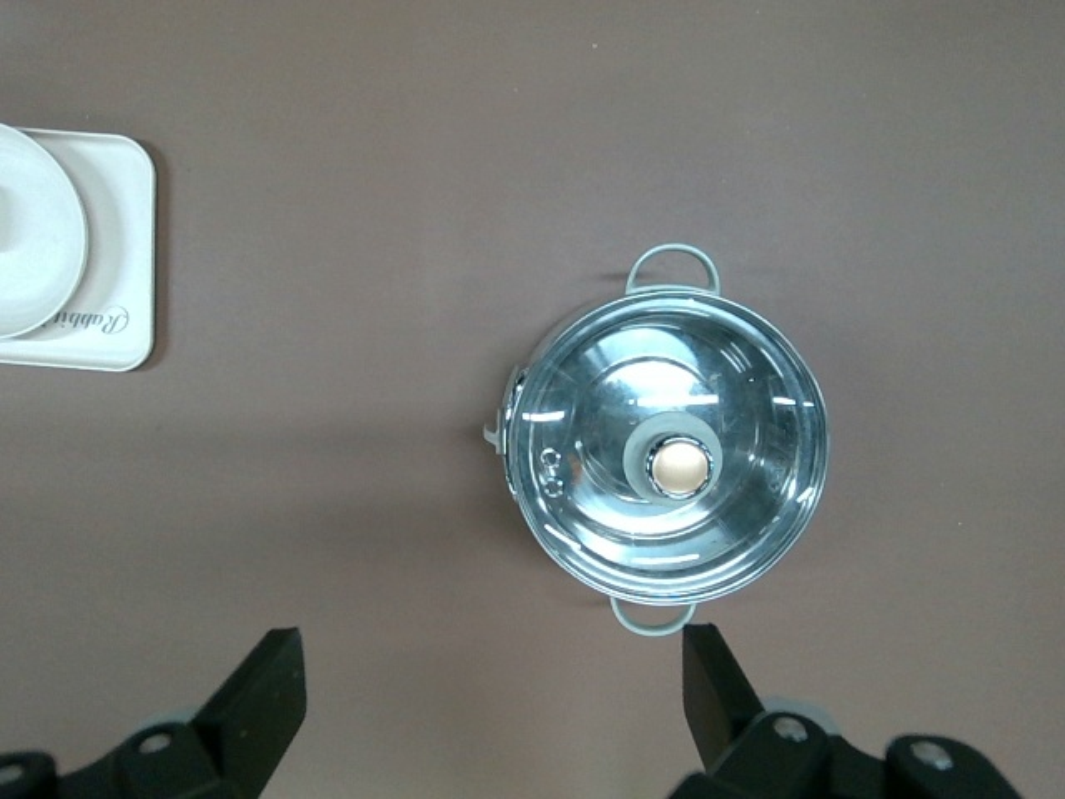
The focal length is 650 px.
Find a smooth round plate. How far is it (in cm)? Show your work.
Location: (42, 215)
Opposite edges: (44, 148), (44, 322)
Span in the image = 322 - 148 = 174 px
True span ≈ 16.1 cm
Distance from the camera = focal length × true span / span in the image = 650 × 16.1 / 174 = 60.1 cm
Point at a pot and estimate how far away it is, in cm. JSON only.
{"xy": [659, 436], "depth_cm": 44.5}
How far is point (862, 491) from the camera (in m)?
0.616
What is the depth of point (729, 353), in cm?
50.9
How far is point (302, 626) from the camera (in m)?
0.647
